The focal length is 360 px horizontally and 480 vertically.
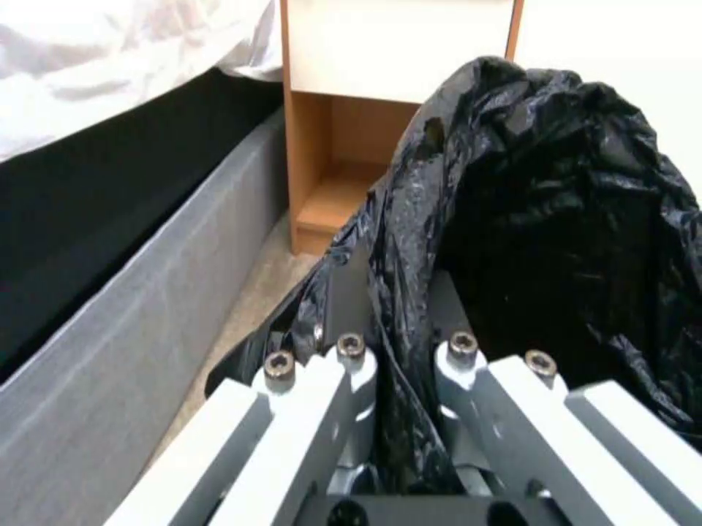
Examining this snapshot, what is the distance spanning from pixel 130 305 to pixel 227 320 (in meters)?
0.246

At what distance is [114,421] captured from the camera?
40.3 centimetres

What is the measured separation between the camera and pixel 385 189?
128 millimetres

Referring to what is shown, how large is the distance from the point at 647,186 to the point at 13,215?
46.0 cm

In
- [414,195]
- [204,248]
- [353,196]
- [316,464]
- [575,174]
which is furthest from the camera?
[353,196]

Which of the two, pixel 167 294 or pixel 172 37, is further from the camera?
pixel 167 294

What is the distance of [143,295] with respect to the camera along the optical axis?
0.431m

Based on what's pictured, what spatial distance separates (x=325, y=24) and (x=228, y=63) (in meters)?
0.168

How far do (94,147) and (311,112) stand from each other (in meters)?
0.484

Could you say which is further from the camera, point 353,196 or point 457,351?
point 353,196

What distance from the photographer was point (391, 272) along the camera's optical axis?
111 mm

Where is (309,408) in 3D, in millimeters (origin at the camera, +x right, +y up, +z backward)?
(-9, -23, -76)

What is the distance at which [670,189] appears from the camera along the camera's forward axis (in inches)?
6.00

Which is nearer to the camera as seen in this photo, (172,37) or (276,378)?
(276,378)

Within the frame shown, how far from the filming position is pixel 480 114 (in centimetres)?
13.9

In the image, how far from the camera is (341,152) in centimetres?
102.2

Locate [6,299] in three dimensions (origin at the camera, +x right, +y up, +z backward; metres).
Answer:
(-0.311, -0.025, -0.319)

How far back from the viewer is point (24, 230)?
1.066ft

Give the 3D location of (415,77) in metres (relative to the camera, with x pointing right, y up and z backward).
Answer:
(0.110, 0.236, -0.602)

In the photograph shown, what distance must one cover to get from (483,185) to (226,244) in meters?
0.547

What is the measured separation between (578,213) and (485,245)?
43 millimetres

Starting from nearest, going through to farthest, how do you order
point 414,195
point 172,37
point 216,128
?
point 414,195 → point 172,37 → point 216,128

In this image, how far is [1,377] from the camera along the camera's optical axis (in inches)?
12.70
